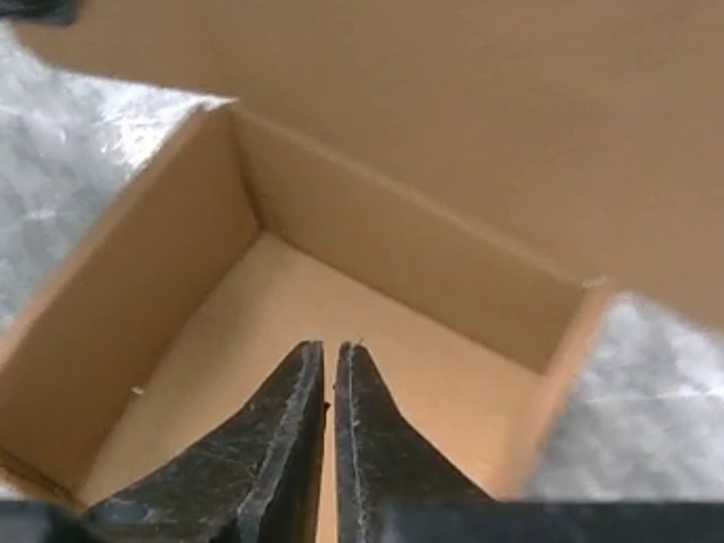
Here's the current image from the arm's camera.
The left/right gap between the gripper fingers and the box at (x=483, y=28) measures 0.026 m right.
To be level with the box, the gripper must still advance 0.039 m.
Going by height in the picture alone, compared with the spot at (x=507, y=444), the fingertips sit higher.
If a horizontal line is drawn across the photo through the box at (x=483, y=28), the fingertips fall below it.
